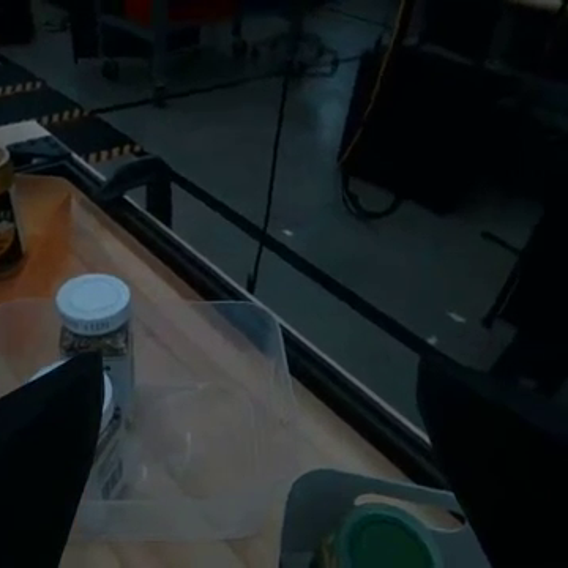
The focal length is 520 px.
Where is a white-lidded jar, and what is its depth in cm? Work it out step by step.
Position in the image: (95, 294)
Endpoints: (60, 351), (132, 347)
Size in the image = √((132 − 60)² + (351 − 347)²) = 72 px
Physical size ≈ 4.4 cm
Depth = focal length × physical size / size in the image = 520 × 4.4 / 72 = 31.8 cm
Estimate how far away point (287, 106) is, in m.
3.140
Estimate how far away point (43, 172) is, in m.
0.625
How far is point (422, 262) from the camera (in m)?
2.002
